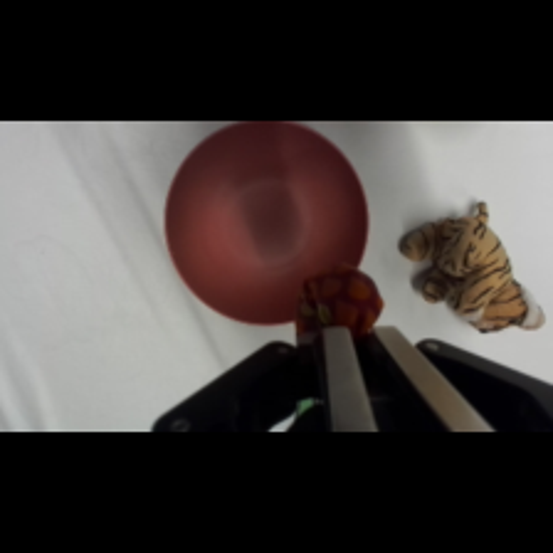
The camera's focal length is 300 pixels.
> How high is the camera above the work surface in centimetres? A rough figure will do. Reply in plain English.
The lens's height over the work surface is 31 centimeters.
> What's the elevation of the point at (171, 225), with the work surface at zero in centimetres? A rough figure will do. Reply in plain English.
The point at (171, 225) is 5 centimeters above the work surface.
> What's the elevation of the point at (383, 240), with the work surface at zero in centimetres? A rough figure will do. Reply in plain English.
Measured up from the work surface, the point at (383, 240) is at 0 centimeters.
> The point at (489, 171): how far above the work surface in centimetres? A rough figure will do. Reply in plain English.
Measured up from the work surface, the point at (489, 171) is at 0 centimeters.
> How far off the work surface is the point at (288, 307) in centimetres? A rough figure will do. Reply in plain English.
The point at (288, 307) is 4 centimeters above the work surface.
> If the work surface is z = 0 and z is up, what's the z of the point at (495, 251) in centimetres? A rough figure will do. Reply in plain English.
The point at (495, 251) is 5 centimeters above the work surface.
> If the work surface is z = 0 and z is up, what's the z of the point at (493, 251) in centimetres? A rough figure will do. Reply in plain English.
Measured up from the work surface, the point at (493, 251) is at 5 centimeters.
